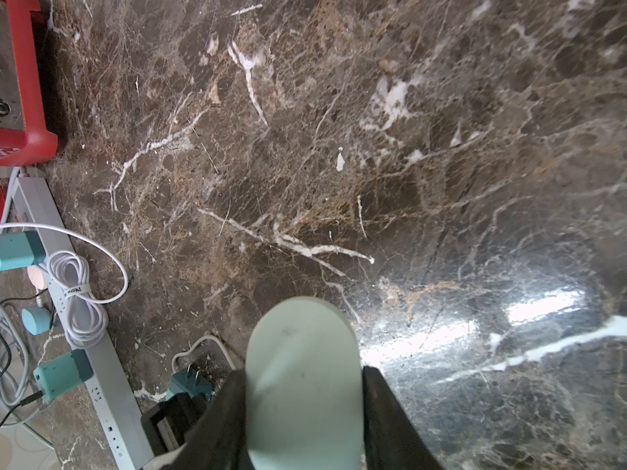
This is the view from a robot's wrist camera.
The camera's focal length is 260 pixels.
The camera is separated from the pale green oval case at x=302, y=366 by 8.6 cm.
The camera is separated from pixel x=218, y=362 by 27.4 cm.
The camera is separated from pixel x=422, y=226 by 16.8 cm.
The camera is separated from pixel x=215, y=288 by 26.0 cm.
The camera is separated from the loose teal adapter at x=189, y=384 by 27.2 cm.
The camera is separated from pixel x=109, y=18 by 27.1 cm.
